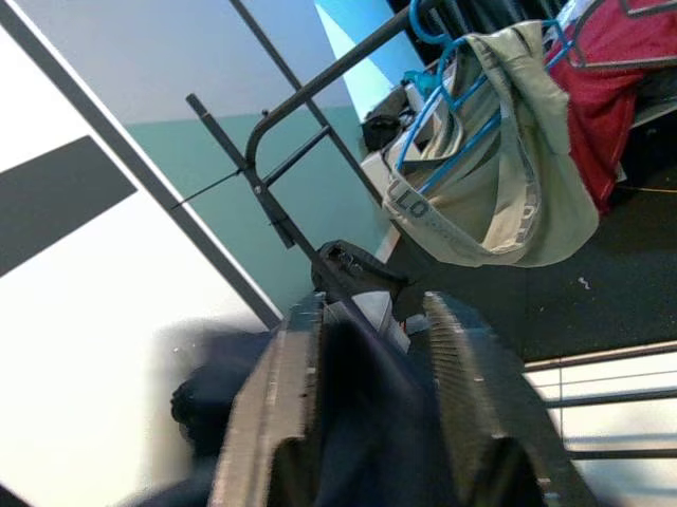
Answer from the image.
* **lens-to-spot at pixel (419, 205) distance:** 45.8 cm
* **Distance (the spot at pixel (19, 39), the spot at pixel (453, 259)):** 131.7 cm
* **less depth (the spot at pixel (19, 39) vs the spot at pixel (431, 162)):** The spot at pixel (431, 162)
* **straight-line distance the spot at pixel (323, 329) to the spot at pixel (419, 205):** 38.3 cm
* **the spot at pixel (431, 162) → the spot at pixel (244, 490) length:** 45.7 cm
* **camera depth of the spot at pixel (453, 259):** 49.4 cm
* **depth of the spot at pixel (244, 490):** 6.2 cm
